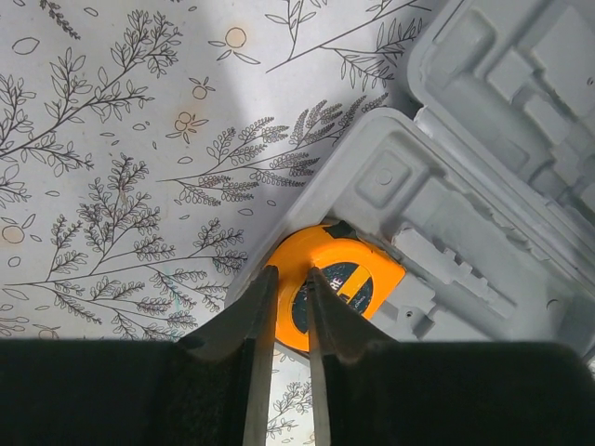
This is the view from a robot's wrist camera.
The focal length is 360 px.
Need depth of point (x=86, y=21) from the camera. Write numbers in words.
one hundred forty-two millimetres

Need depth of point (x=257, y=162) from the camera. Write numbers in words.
one hundred sixty-nine millimetres

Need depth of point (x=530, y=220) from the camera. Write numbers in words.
one hundred seventy-five millimetres

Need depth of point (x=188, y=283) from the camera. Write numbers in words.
one hundred eighty-four millimetres

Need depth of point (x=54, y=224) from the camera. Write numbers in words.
one hundred sixty-five millimetres

